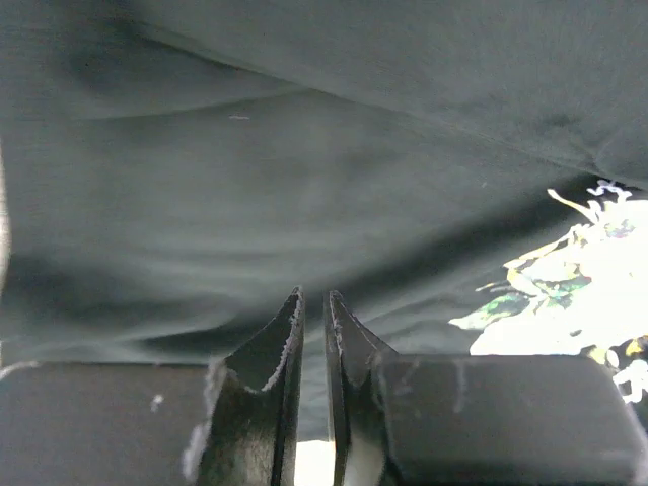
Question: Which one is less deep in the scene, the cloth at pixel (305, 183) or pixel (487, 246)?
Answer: cloth at pixel (305, 183)

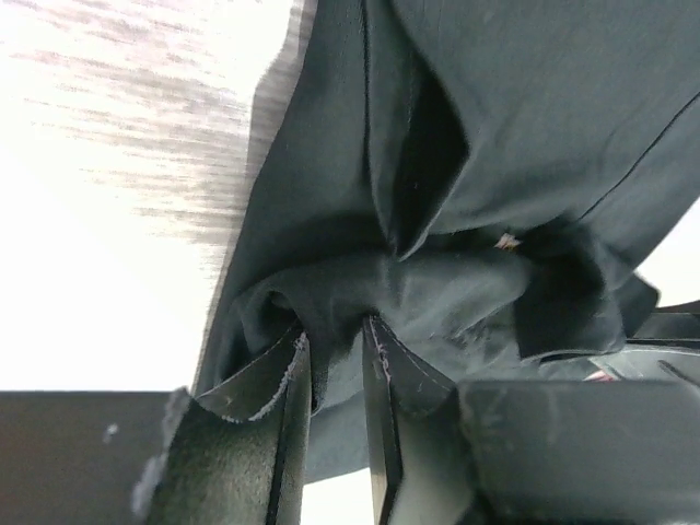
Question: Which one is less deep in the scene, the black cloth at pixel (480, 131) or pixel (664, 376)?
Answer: black cloth at pixel (480, 131)

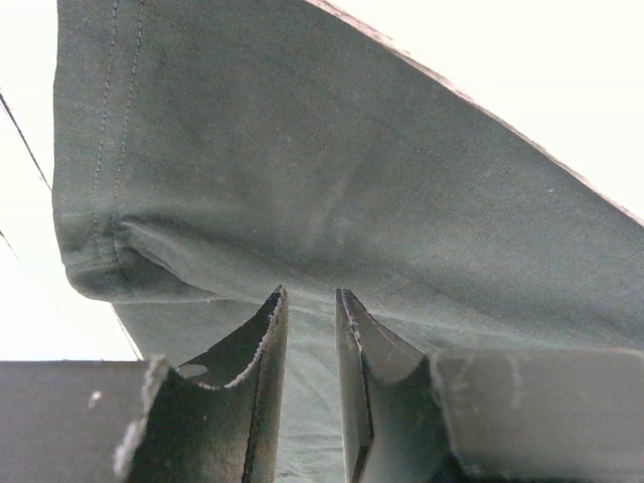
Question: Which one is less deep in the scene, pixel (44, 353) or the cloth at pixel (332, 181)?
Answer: cloth at pixel (332, 181)

